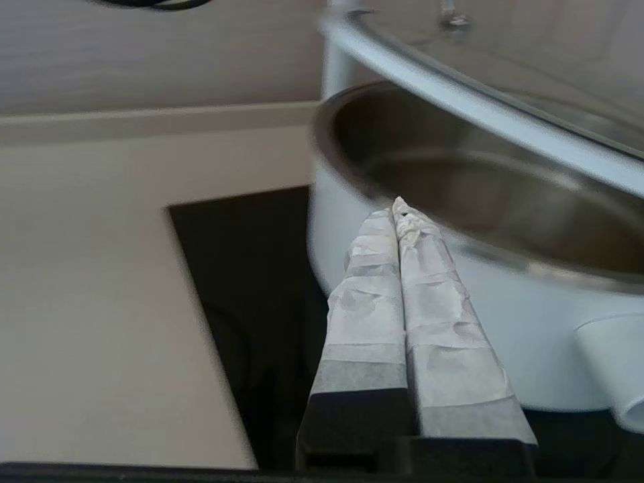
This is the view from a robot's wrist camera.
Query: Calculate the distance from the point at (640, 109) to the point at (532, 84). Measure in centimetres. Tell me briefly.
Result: Just about 14.5 cm.
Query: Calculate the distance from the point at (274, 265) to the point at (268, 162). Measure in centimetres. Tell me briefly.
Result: Just about 19.1 cm.
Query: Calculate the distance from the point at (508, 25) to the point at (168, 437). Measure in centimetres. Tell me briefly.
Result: Just about 60.9 cm.
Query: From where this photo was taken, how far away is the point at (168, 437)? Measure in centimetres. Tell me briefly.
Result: It's 24.0 cm away.
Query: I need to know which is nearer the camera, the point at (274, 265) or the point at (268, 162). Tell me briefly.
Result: The point at (274, 265) is nearer.
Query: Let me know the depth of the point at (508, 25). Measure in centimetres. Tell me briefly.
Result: The depth is 56.1 cm.
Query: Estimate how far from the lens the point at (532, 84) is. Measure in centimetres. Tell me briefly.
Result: The depth is 54.0 cm.
